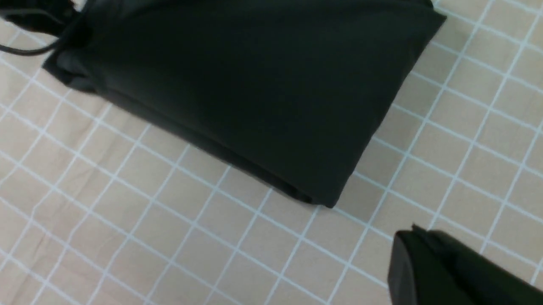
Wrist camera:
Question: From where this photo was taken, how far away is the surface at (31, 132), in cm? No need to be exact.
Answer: The camera is 40 cm from the surface at (31, 132).

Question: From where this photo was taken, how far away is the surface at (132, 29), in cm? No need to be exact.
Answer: The camera is 40 cm from the surface at (132, 29).

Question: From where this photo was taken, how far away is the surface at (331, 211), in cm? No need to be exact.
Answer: The camera is 36 cm from the surface at (331, 211).

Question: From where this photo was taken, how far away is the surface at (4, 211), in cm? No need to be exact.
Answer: The camera is 38 cm from the surface at (4, 211).

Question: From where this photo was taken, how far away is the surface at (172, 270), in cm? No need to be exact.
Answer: The camera is 36 cm from the surface at (172, 270).

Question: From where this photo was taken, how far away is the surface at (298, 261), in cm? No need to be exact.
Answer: The camera is 35 cm from the surface at (298, 261).

